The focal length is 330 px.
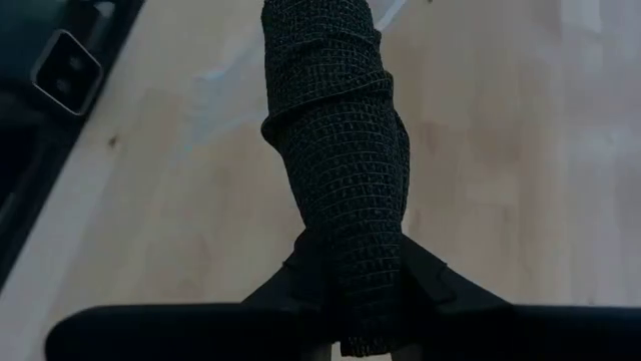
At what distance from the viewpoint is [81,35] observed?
8.70 inches

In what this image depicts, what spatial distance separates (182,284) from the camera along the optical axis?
20.8 centimetres

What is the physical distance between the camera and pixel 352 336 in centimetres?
7.2

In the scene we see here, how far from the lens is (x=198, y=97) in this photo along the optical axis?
248mm

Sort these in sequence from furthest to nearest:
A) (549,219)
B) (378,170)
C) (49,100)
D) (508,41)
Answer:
1. (508,41)
2. (549,219)
3. (49,100)
4. (378,170)

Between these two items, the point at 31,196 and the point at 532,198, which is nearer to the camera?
the point at 31,196

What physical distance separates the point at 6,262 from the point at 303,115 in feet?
0.76

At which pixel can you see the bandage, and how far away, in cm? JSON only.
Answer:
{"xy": [341, 171], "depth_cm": 8.0}

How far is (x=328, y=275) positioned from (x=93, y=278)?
0.656 ft

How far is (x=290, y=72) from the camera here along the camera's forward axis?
0.293ft

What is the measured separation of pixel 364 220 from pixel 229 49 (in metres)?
0.23

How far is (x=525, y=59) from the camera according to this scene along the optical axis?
0.30m

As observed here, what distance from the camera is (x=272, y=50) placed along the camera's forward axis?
96 millimetres

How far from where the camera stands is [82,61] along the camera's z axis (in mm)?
216

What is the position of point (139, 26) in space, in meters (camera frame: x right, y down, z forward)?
(-0.148, -0.125, 0.260)

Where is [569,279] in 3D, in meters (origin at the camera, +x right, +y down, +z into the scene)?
(0.183, 0.072, 0.239)

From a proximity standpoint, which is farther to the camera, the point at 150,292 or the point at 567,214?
the point at 567,214

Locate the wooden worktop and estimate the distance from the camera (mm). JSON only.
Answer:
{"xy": [502, 201], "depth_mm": 251}

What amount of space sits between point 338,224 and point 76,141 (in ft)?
0.77
